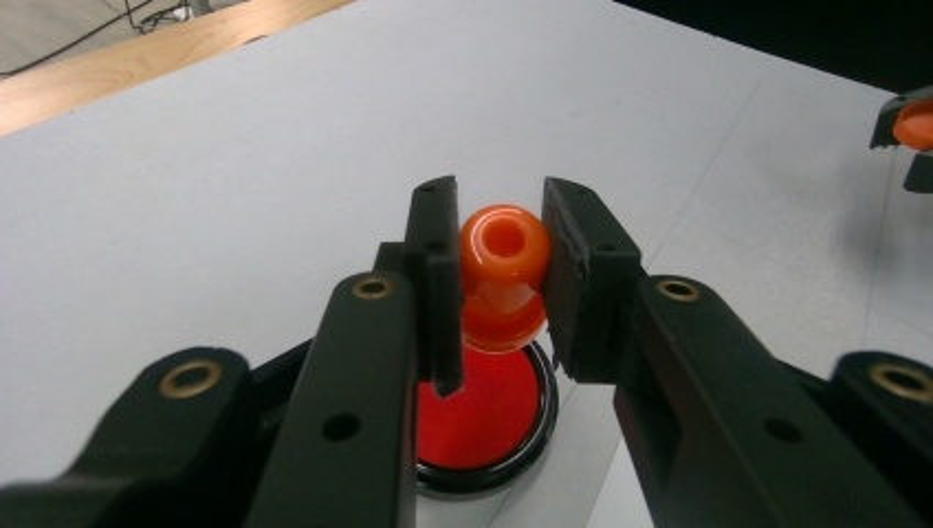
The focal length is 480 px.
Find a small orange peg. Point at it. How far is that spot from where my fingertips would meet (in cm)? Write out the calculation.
Where the fingertips would meet: pixel (487, 243), depth ≈ 10.8 cm
Small orange peg: pixel (502, 236), depth ≈ 10.4 cm
Forward = object depth - fingertip depth = 10.4 - 10.8 = -0.4 cm
Right of the fingertips ≈ 0.3 cm
Down from the fingertips ≈ -0.1 cm
Total distance = sqrt(forward^2 + right^2 + down^2) = sqrt((-0.4)^2 + 0.3^2 + (-0.1)^2) = 0.5 cm
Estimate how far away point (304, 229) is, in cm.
21.6
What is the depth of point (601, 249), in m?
0.082
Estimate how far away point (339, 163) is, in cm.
24.8
